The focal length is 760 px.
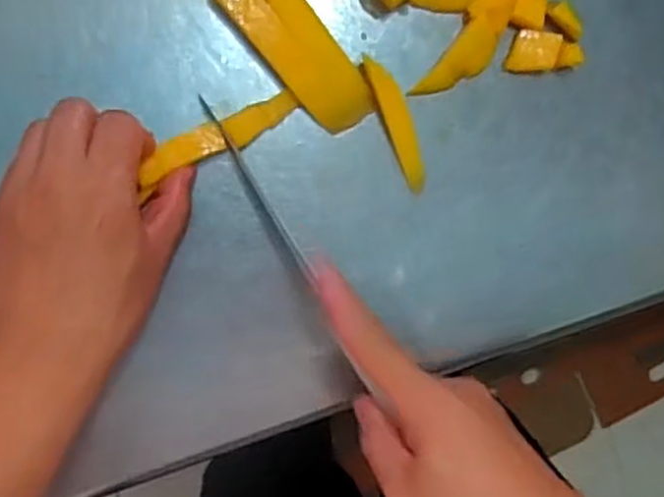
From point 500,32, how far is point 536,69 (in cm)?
2.8

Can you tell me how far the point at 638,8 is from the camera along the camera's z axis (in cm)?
41.8

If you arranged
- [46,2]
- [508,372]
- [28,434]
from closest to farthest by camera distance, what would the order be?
[28,434] < [46,2] < [508,372]

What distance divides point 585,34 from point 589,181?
0.080 metres

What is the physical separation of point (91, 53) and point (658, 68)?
12.10 inches

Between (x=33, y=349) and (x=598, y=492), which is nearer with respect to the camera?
(x=33, y=349)

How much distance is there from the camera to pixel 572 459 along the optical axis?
1332 mm

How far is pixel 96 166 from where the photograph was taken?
1.054 ft

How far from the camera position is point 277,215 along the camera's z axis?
39.0cm

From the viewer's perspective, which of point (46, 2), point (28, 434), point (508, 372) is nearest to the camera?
point (28, 434)

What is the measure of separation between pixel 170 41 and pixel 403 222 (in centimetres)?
15.2

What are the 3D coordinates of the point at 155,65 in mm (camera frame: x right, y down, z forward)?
(-89, -93, 383)

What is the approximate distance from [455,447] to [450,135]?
0.173 meters

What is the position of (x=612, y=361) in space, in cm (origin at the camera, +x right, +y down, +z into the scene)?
(49.2, 19.9, 133.2)

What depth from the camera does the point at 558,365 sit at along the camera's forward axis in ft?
4.304

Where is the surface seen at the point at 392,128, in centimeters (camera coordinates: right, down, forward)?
(3.1, -6.3, 39.8)

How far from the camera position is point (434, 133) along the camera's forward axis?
40.6 cm

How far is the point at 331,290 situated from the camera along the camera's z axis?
1.164 feet

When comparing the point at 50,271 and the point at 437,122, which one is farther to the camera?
the point at 437,122

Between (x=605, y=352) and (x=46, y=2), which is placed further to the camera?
(x=605, y=352)

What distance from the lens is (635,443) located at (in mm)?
1330

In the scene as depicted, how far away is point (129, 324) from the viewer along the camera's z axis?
0.332m

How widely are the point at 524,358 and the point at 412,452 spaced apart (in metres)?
0.988
